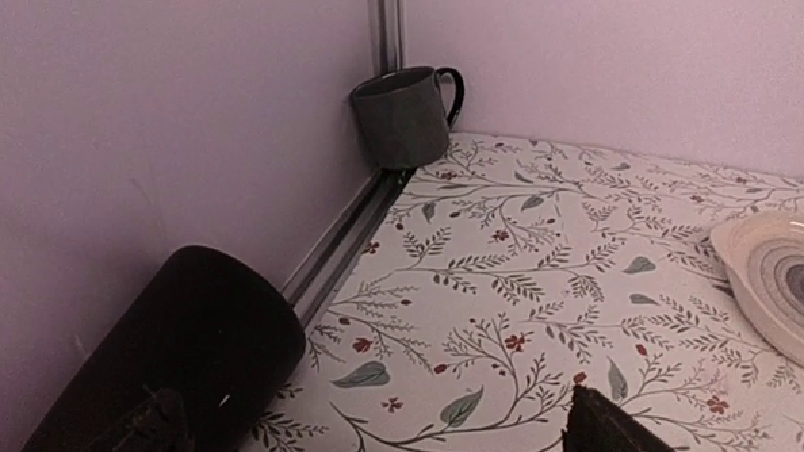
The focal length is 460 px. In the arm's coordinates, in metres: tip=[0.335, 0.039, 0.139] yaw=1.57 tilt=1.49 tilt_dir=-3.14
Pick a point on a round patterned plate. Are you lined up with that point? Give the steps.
Round patterned plate: at (764, 248)
Going straight down, the gripper lands: below the picture
Offset right in the picture ≈ 0.326 m
Offset up in the picture ≈ 0.175 m
Picture right, in the arm's axes = (cos(yaw), sin(yaw)) = (cos(1.57), sin(1.57)) = (0.001, 1.000)
Picture up, in the arm's axes = (-sin(yaw), cos(yaw)) = (-1.000, 0.001)
Move = offset right · picture right + offset up · picture up = 0.326 · (0.001, 1.000) + 0.175 · (-1.000, 0.001) = (-0.175, 0.326) m
New position = tip + move = (0.335, 0.039) + (-0.175, 0.326) = (0.160, 0.365) m
Distance to move = √((-0.175)² + 0.326²) = 0.370 m
Lined up (within 0.02 m)? 0.370 ≥ 0.02, so no
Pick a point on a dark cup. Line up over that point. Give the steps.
Dark cup: at (405, 125)
Going straight down, the gripper lands: below the picture
Offset right in the picture ≈ 0.025 m
Offset up in the picture ≈ 0.371 m
Picture right, in the arm's axes = (cos(yaw), sin(yaw)) = (cos(1.57), sin(1.57)) = (0.001, 1.000)
Picture up, in the arm's axes = (-sin(yaw), cos(yaw)) = (-1.000, 0.001)
Move = offset right · picture right + offset up · picture up = 0.025 · (0.001, 1.000) + 0.371 · (-1.000, 0.001) = (-0.371, 0.025) m
New position = tip + move = (0.335, 0.039) + (-0.371, 0.025) = (-0.036, 0.064) m
Distance to move = √((-0.371)² + 0.025²) = 0.372 m
Lined up to begin with (within 0.02 m)? 0.372 ≥ 0.02, so no
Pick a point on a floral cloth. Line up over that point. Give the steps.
Floral cloth: at (532, 268)
Going straight down, the gripper lands: below the picture
Offset right in the picture ≈ 0.112 m
Offset up in the picture ≈ 0.201 m
Picture right, in the arm's axes = (cos(yaw), sin(yaw)) = (cos(1.57), sin(1.57)) = (0.001, 1.000)
Picture up, in the arm's axes = (-sin(yaw), cos(yaw)) = (-1.000, 0.001)
Move = offset right · picture right + offset up · picture up = 0.112 · (0.001, 1.000) + 0.201 · (-1.000, 0.001) = (-0.201, 0.112) m
New position = tip + move = (0.335, 0.039) + (-0.201, 0.112) = (0.134, 0.151) m
Distance to move = √((-0.201)² + 0.112²) = 0.230 m
Lined up to begin with (within 0.02 m)? 0.230 ≥ 0.02, so no
